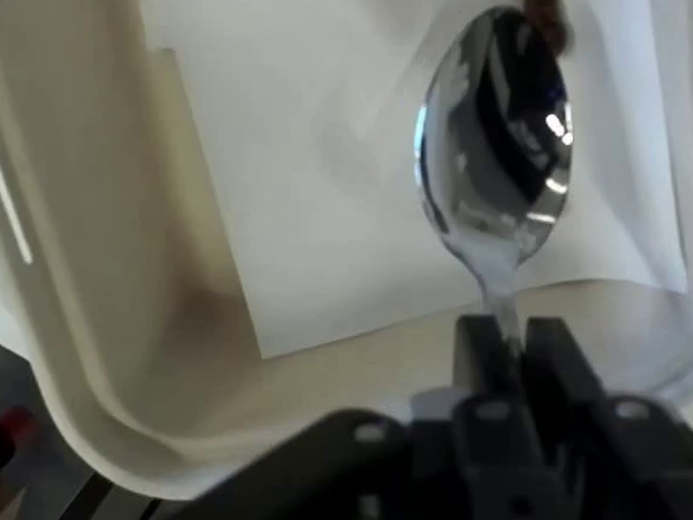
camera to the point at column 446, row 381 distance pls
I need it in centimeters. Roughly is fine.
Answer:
From the viewpoint of this photo, the point at column 446, row 381 is 21 centimeters away.
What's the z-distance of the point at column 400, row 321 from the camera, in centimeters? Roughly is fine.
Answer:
From where the picture was taken, the point at column 400, row 321 is about 23 centimeters away.
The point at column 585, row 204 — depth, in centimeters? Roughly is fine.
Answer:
Looking through the camera, the point at column 585, row 204 is about 22 centimeters away.
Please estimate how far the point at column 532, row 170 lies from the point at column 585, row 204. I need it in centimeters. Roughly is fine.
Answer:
Taking depth into account, the point at column 532, row 170 and the point at column 585, row 204 are 4 centimeters apart.
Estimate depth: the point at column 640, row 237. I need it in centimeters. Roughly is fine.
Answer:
The range from the camera to the point at column 640, row 237 is 21 centimeters.
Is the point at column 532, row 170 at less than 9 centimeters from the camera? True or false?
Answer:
false
